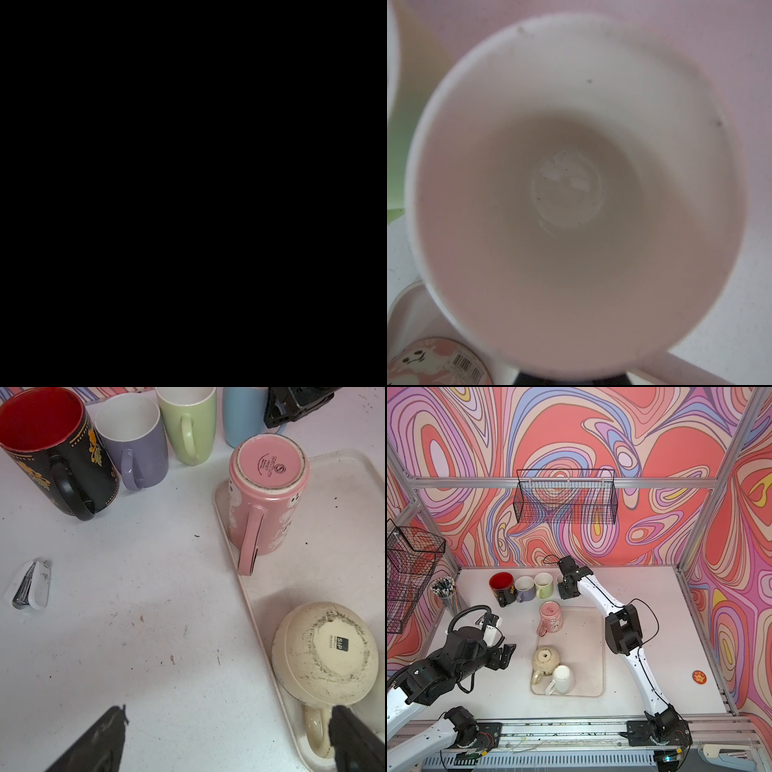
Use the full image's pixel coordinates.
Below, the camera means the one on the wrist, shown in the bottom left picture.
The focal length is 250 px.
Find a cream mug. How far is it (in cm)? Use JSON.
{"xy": [324, 651], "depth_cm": 22.1}
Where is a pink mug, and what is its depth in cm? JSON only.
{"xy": [266, 492], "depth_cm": 24.8}
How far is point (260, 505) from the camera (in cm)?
25.9
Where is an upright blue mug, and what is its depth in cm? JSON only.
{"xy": [241, 404], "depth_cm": 34.4}
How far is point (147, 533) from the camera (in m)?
0.366
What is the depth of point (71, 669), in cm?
29.8
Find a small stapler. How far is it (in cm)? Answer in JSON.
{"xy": [30, 583], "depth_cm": 31.2}
